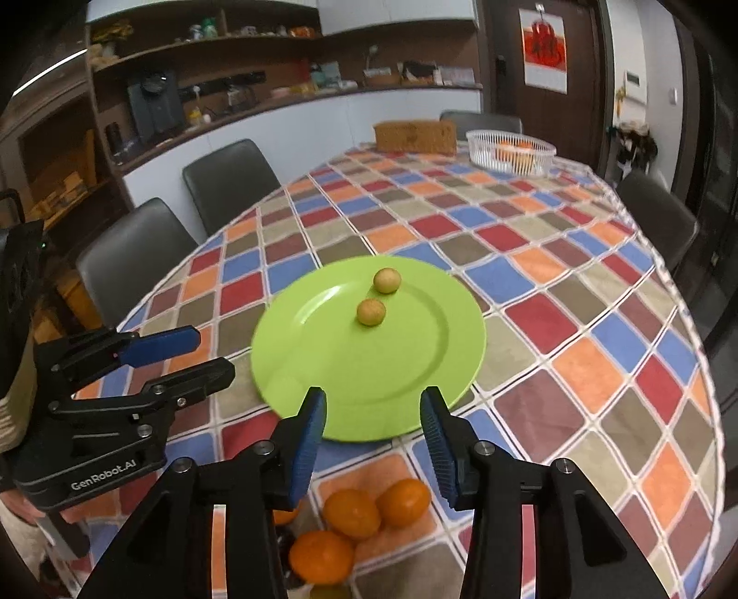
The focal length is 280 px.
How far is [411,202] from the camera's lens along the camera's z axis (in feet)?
1.612

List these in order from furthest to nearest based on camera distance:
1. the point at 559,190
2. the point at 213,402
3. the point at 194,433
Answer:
the point at 559,190, the point at 213,402, the point at 194,433

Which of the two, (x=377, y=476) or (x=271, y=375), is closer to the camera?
(x=377, y=476)

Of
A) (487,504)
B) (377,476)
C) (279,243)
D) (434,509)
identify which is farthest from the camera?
(279,243)

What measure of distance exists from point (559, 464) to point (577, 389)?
0.188 metres

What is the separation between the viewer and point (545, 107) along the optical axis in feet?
4.522

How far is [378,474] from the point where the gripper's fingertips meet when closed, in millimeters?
94

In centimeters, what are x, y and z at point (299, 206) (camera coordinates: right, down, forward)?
(-15.4, -23.3, 54.7)

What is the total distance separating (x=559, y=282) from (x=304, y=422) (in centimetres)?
34.0

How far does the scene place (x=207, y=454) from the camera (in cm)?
20.1

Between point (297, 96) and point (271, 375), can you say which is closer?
point (271, 375)

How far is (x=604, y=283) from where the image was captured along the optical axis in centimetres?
29.2

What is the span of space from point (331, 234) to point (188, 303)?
248mm

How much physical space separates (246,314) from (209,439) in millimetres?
162

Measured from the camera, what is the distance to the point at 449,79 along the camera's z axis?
4.436 ft

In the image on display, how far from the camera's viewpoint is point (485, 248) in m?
0.365

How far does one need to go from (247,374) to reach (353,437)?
136 mm

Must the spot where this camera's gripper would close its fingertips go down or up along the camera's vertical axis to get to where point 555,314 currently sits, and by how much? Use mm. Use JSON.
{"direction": "up", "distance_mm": 40}

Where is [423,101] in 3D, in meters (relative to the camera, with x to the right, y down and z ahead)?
(0.319, -1.382, 1.407)

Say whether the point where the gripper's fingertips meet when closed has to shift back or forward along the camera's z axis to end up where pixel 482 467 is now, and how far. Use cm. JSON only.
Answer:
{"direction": "back", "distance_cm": 5.8}

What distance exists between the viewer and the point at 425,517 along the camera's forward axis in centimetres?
15.7

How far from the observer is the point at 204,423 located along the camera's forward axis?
0.223m

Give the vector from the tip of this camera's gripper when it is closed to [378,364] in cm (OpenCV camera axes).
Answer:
(0.3, 0.5, 11.9)

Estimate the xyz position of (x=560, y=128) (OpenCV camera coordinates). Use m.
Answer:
(1.411, -1.428, 1.439)

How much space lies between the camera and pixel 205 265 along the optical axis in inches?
17.02

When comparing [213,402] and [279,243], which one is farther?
[279,243]

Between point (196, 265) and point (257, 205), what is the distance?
0.238 m
